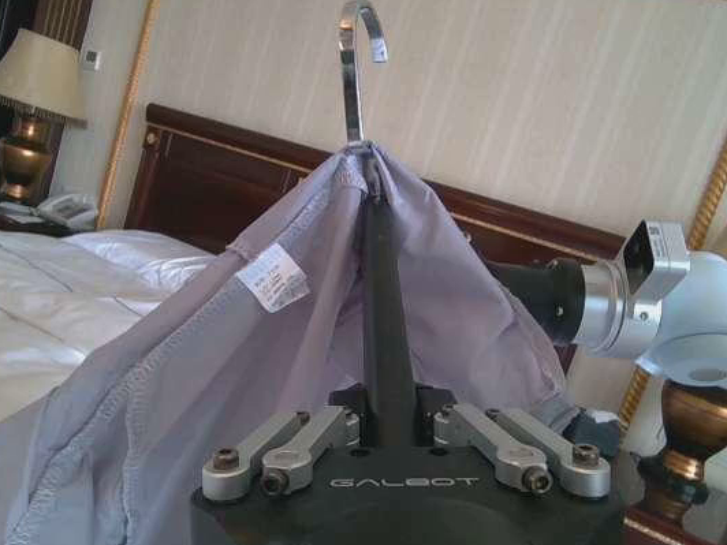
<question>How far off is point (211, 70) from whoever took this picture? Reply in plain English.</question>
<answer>2.28 meters, roughly.</answer>
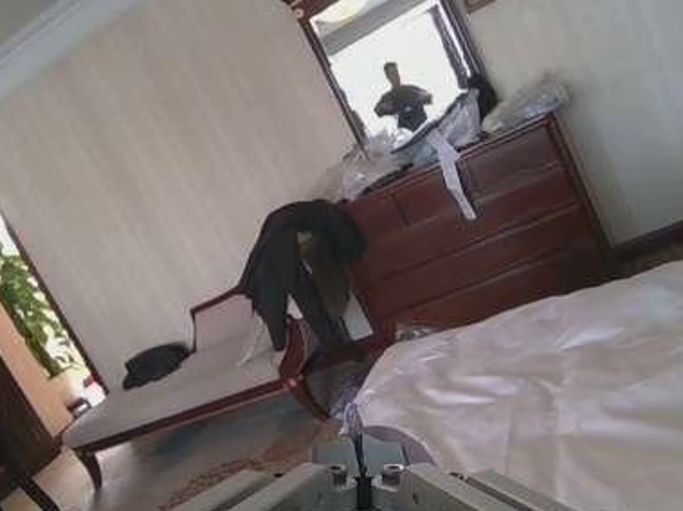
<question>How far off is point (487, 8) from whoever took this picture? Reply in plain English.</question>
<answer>3.36 meters, roughly.</answer>
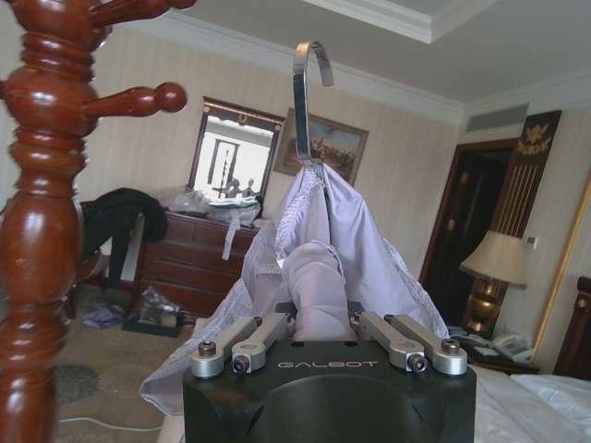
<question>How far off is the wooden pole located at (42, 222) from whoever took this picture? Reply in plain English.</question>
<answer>0.39 meters, roughly.</answer>
